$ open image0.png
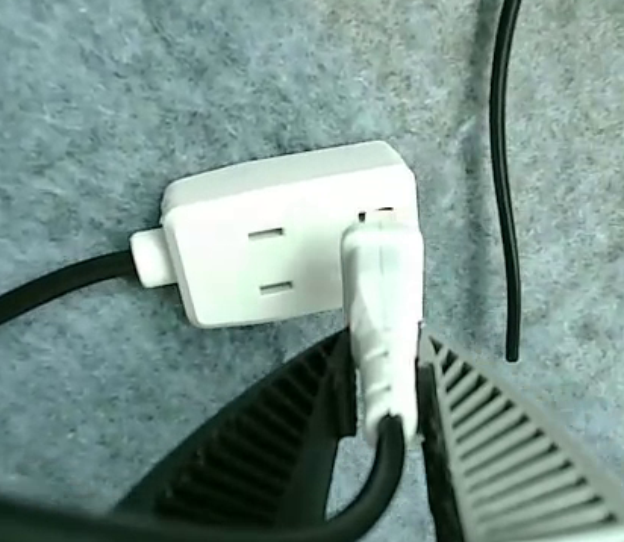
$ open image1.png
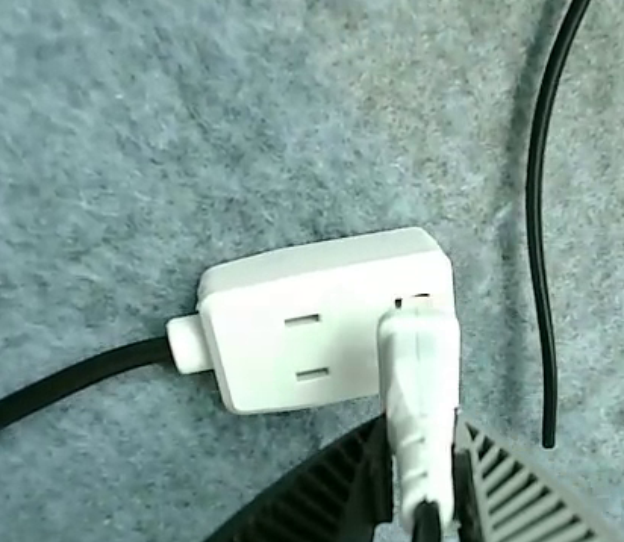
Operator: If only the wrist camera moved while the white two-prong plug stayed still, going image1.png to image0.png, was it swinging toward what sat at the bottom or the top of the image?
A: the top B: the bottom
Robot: B: the bottom
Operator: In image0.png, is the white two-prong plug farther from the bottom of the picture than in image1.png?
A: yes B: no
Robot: A: yes
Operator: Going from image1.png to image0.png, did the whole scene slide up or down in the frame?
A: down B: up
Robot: B: up
